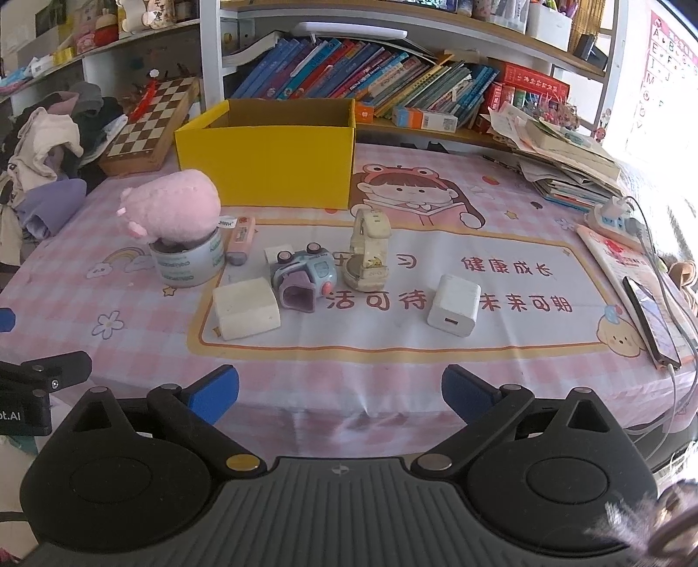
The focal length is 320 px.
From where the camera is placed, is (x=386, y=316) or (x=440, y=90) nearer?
(x=386, y=316)

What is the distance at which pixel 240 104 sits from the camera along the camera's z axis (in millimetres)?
513

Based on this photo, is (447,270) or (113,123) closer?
(447,270)

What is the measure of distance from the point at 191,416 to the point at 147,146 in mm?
629

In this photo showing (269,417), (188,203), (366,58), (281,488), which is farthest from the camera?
(366,58)

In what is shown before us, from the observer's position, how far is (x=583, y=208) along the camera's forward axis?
1.720 feet

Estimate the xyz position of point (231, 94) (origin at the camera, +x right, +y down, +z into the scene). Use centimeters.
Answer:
(-25.7, -47.9, 66.5)

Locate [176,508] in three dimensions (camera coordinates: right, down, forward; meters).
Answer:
(-0.027, 0.036, 0.041)

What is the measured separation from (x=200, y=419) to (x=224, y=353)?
20.2cm

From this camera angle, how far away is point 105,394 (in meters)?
0.074

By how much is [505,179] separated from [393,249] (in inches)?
15.58

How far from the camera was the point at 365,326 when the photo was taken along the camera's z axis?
0.293m

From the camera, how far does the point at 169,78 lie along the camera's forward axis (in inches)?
23.62

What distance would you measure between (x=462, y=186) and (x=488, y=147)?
242mm

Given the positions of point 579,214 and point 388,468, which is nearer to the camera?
point 388,468

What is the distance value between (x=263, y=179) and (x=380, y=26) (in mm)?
619

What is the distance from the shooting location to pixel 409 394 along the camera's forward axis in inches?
9.66

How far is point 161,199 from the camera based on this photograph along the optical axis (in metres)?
0.264

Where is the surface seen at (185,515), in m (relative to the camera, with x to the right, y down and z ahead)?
(-0.025, 0.037, 0.040)

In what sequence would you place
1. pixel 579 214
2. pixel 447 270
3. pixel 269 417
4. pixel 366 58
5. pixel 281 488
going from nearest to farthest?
pixel 281 488 → pixel 269 417 → pixel 447 270 → pixel 579 214 → pixel 366 58

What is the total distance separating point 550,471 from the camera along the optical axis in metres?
0.046

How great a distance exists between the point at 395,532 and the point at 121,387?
0.931ft

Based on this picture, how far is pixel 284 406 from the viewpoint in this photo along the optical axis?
235 millimetres
